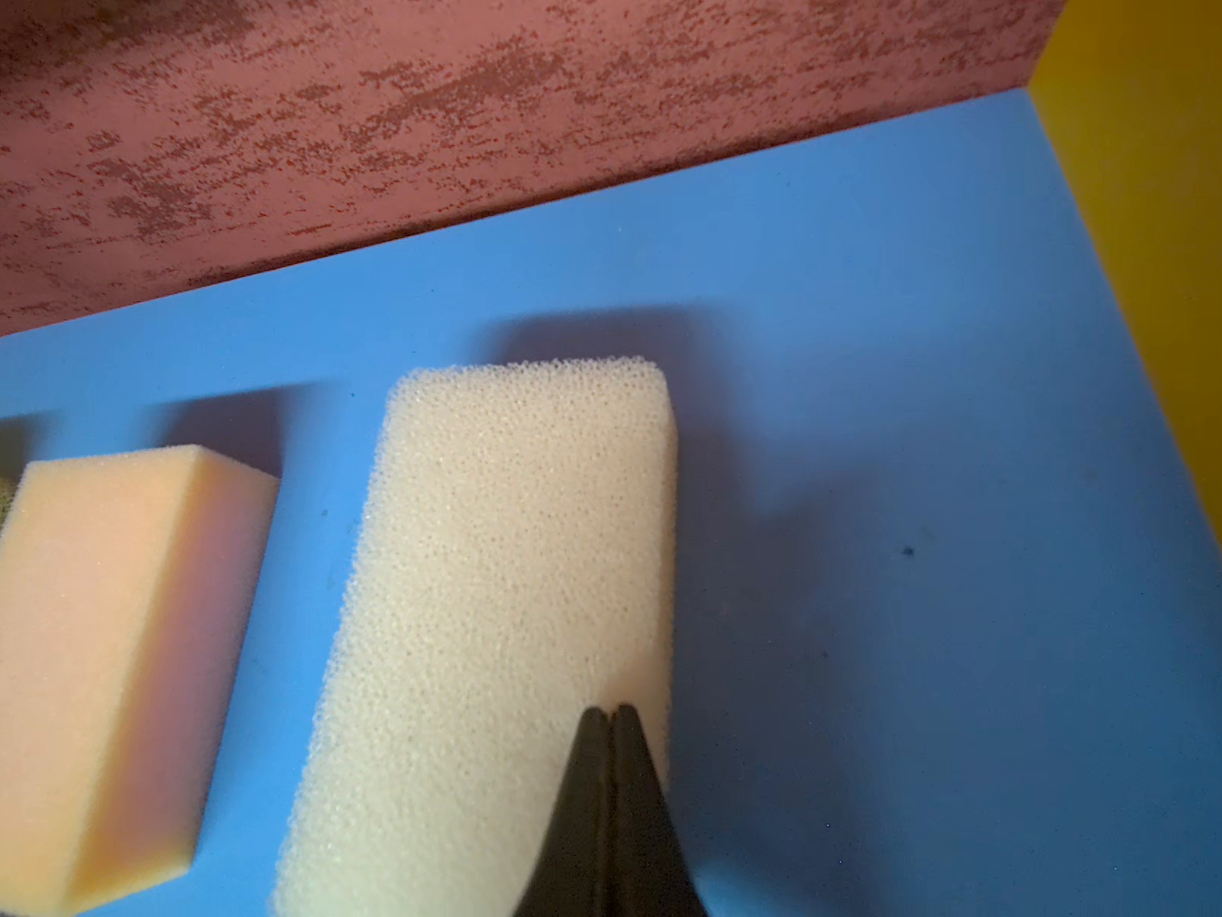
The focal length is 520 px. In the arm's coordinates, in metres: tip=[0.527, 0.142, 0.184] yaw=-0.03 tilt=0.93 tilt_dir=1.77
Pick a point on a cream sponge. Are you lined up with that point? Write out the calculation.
Cream sponge: pixel (511, 594)
Spot straight below the gripper: (626, 730)
Gap right in the image ≈ -0.015 m
Gap up in the image ≈ 0.024 m
Image right, in the arm's axes = (cos(yaw), sin(yaw)) = (cos(-0.03), sin(-0.03)) = (1.000, -0.030)
Image up, in the arm's axes = (-sin(yaw), cos(yaw)) = (0.030, 1.000)
Move = gap right × image right + gap up × image up = -0.015 × (1.000, -0.030) + 0.024 × (0.030, 1.000) = (-0.014, 0.024) m
Target = tip + move = (0.527, 0.142) + (-0.014, 0.024) = (0.513, 0.166) m
Length of the move = √((-0.014)² + 0.024²) = 0.028 m
Lined up (within 0.02 m)? 0.028 ≥ 0.02, so no
